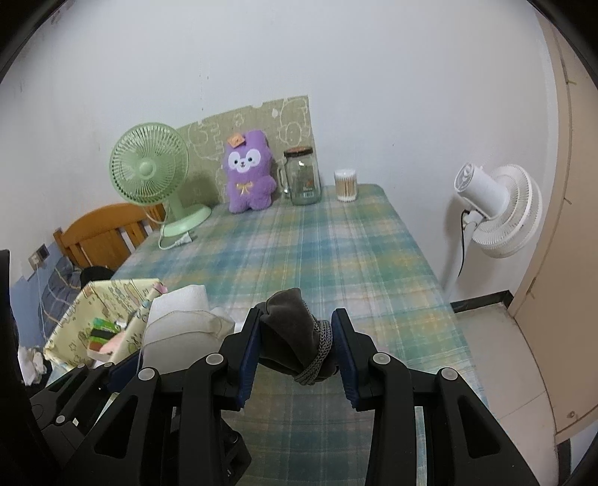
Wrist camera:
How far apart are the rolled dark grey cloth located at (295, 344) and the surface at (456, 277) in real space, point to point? Roughly 77.6 centimetres
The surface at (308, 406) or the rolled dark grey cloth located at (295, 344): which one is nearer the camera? The rolled dark grey cloth located at (295, 344)
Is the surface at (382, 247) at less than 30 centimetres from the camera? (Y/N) N
